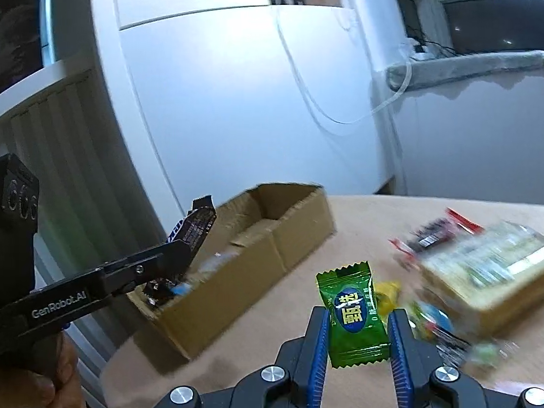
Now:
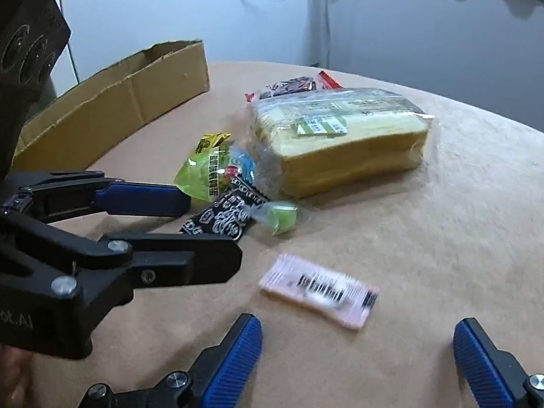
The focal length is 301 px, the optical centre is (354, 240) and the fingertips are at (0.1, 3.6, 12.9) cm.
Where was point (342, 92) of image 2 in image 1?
[486, 235]
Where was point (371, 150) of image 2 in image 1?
[531, 287]
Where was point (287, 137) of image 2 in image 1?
[470, 290]
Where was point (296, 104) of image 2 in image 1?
[458, 254]
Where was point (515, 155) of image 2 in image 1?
out of view
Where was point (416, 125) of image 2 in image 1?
out of view
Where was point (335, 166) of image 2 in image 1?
[511, 306]
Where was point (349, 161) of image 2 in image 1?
[519, 300]
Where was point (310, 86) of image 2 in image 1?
[451, 229]
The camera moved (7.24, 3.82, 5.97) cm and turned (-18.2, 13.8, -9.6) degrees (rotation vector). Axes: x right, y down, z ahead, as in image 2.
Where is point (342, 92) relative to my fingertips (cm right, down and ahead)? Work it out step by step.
In image 1: (486, 235)
Lens distortion: too large to triangulate
Depth ≈ 20.6 cm
Right of the camera ≈ -0.8 cm
Down from the camera ≈ -11.1 cm
Offset = (right, down, depth) − fingertips = (-0.8, -11.1, 20.6) − (0.1, 3.6, 12.9) = (-0.9, -14.7, 7.7) cm
Between the fingers? no
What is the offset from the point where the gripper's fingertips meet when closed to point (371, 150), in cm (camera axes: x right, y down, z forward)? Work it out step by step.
In image 1: (531, 287)
Lens distortion: too large to triangulate
Depth ≈ 17.4 cm
Right of the camera ≈ 1.0 cm
Down from the camera ≈ -5.4 cm
Offset = (right, down, depth) − fingertips = (1.0, -5.4, 17.4) − (0.1, 3.6, 12.9) = (0.9, -9.0, 4.5) cm
Between the fingers? no
